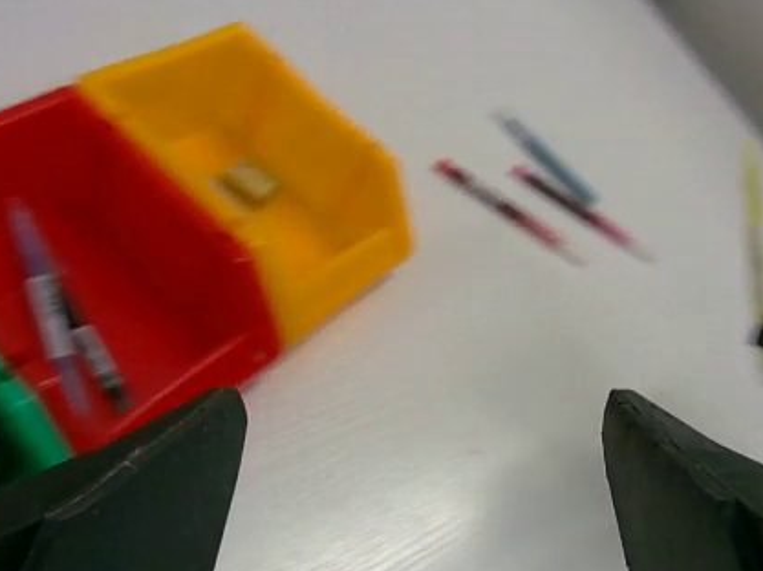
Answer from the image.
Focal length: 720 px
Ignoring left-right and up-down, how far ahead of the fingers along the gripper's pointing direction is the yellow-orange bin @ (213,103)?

327 millimetres.

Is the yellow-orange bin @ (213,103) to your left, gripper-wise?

yes

